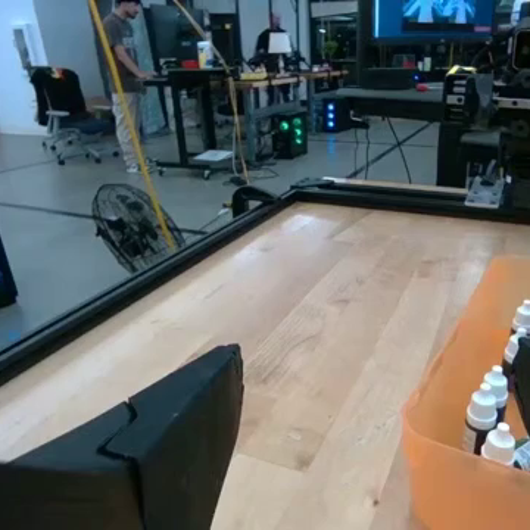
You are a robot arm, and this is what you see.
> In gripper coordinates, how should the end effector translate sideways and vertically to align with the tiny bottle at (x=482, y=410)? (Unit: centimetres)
Move the gripper 7.9 centimetres to the right and 11.9 centimetres down.
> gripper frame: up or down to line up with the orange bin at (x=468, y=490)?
To aim directly at the orange bin at (x=468, y=490), the end effector must shift, in its own frame, down.
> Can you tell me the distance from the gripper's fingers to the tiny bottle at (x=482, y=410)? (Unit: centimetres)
The tiny bottle at (x=482, y=410) is 20.2 centimetres away.
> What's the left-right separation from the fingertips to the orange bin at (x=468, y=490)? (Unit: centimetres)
Close to 5.5 centimetres to the right.
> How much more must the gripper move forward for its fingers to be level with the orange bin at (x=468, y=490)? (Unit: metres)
About 0.080 metres along the axis.
